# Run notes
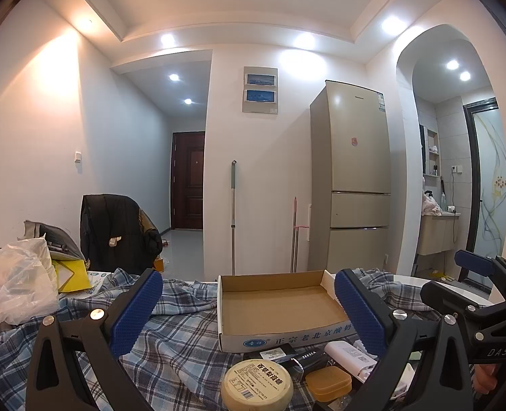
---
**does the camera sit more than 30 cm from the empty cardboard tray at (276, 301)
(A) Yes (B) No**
(A)

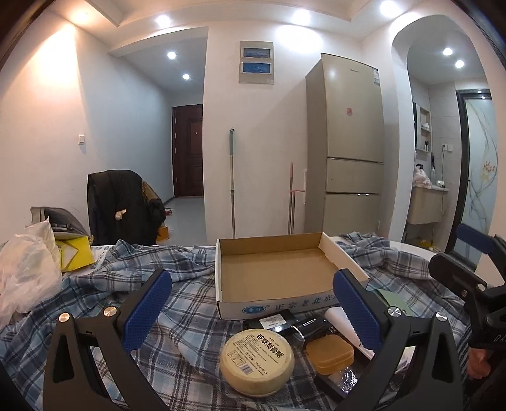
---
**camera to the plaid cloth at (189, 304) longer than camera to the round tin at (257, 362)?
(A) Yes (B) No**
(A)

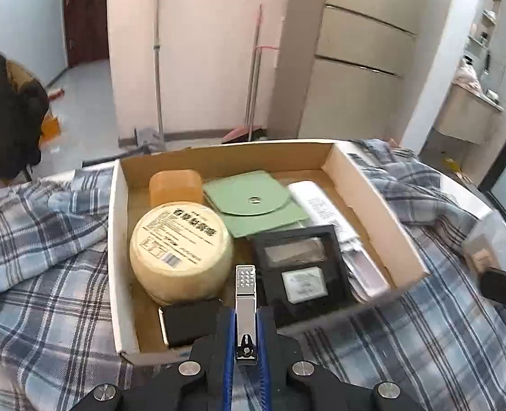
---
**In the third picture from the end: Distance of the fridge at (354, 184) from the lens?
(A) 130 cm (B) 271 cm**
(A)

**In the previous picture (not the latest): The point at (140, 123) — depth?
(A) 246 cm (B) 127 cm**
(A)

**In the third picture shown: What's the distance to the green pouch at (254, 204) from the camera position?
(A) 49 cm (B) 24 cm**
(B)

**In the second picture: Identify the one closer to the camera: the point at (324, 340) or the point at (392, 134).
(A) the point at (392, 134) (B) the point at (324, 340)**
(B)

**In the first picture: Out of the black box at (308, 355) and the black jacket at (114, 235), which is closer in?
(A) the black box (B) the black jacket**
(A)

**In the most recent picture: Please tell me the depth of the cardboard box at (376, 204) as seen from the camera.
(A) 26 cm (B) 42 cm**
(A)

